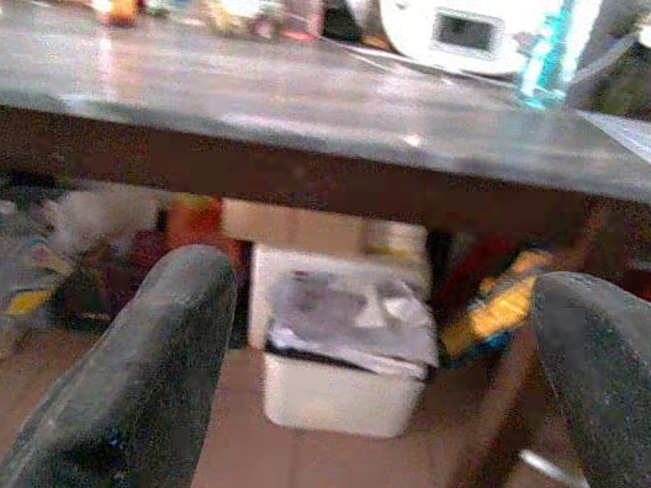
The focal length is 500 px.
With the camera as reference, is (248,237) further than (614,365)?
Yes

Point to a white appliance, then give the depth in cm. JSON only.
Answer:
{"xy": [458, 11], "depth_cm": 80.2}

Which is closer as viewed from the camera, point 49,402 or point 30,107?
point 49,402

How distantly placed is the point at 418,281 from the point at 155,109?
28.57 inches

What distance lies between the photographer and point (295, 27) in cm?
90.2

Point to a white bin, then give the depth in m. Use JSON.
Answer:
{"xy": [342, 381], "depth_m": 0.924}

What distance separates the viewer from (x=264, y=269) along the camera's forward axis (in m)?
1.055

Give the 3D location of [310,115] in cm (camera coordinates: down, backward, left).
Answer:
(-12.5, -49.0, 1.5)

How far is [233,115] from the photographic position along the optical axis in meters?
0.457

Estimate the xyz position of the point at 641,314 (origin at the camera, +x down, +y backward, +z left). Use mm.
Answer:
(11, -74, -49)

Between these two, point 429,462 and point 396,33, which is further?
point 429,462

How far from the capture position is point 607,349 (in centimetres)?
7.4

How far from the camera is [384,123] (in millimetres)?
503

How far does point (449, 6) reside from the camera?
0.804 m

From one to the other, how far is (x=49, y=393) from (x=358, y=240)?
990mm

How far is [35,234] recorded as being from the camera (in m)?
1.034

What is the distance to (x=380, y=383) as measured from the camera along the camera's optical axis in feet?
3.018

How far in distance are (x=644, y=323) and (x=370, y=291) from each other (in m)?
0.930

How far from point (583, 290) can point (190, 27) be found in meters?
0.832
